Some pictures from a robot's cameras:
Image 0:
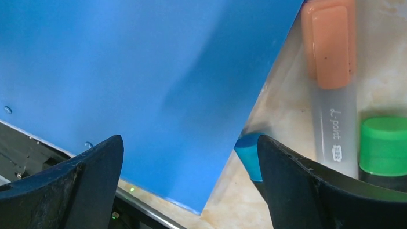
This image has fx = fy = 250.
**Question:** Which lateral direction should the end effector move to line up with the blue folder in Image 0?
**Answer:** left

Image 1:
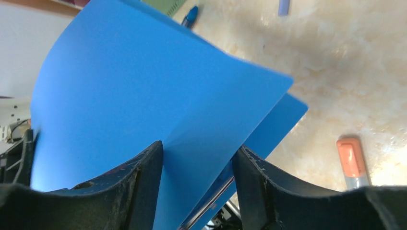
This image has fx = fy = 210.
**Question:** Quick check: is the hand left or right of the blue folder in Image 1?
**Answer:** right

